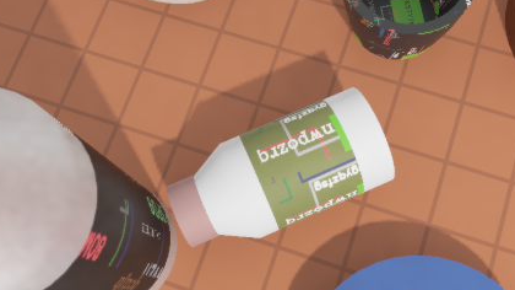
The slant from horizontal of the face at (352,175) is 48 degrees.
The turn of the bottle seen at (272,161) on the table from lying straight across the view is 23 degrees.
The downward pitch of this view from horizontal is 74 degrees.
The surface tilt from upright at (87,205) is 0 degrees.
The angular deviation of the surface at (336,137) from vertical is 89 degrees.
